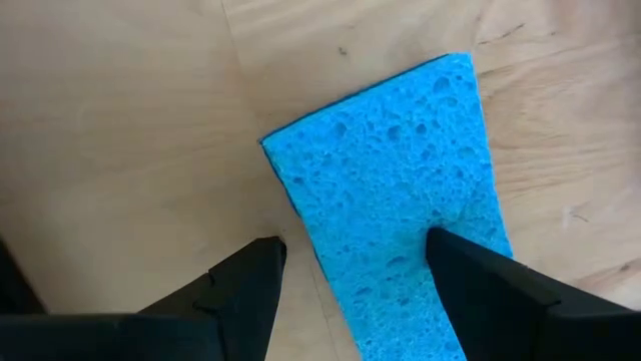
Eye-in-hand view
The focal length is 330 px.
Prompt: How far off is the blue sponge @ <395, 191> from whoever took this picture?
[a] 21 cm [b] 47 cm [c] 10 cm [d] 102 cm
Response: c

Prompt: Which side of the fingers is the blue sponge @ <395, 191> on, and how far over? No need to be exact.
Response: 1 cm to the right

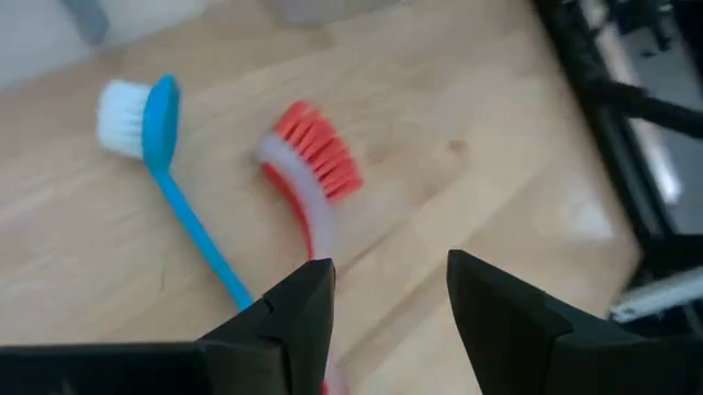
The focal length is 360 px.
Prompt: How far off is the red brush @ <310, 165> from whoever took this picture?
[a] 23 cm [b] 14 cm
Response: a

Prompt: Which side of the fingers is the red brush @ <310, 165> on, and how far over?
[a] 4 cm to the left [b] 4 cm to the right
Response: a

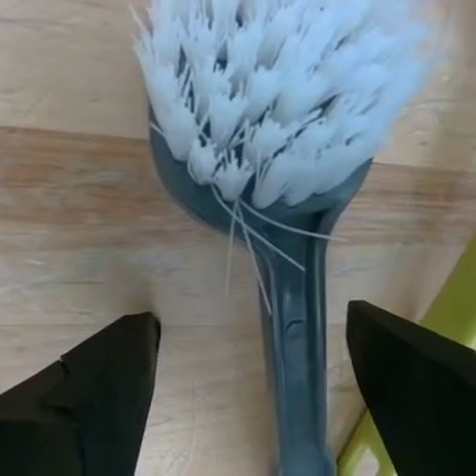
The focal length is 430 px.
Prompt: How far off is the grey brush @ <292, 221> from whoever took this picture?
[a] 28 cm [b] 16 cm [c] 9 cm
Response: c

